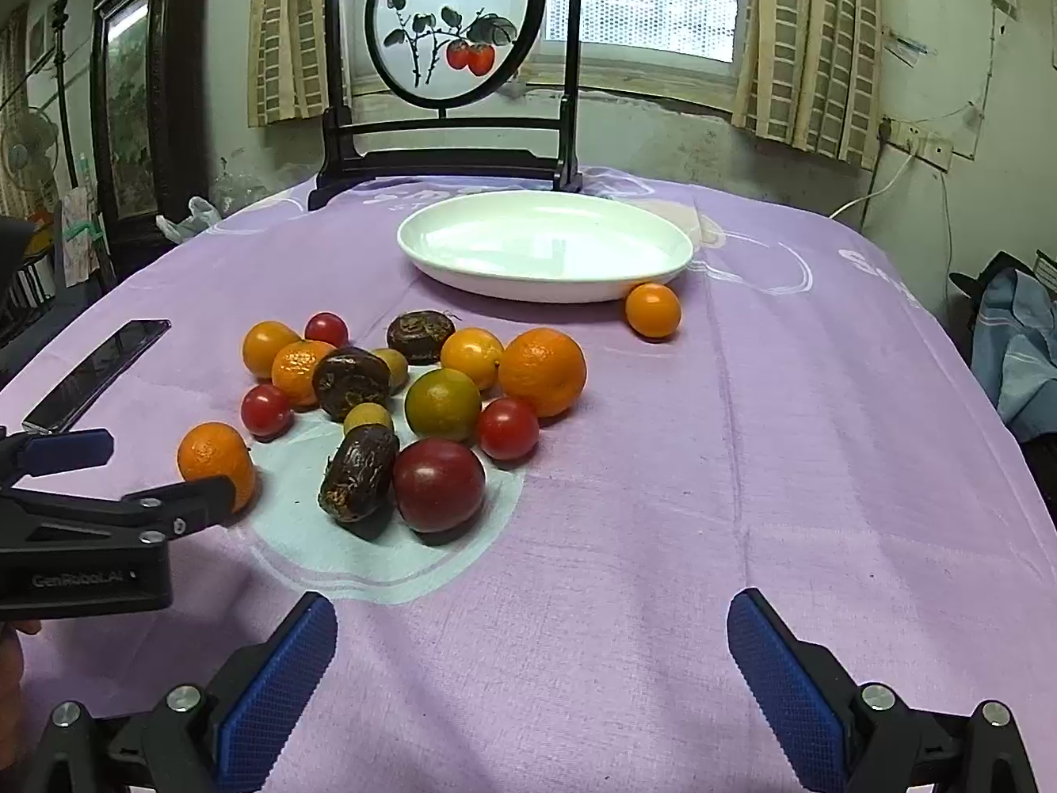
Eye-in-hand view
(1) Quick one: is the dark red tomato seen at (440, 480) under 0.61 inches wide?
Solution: No.
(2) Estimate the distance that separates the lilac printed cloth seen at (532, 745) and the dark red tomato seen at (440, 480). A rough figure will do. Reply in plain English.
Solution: The distance of the lilac printed cloth seen at (532, 745) from the dark red tomato seen at (440, 480) is about 4 inches.
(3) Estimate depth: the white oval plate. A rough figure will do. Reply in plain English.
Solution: The white oval plate has a depth from the camera of 17 inches.
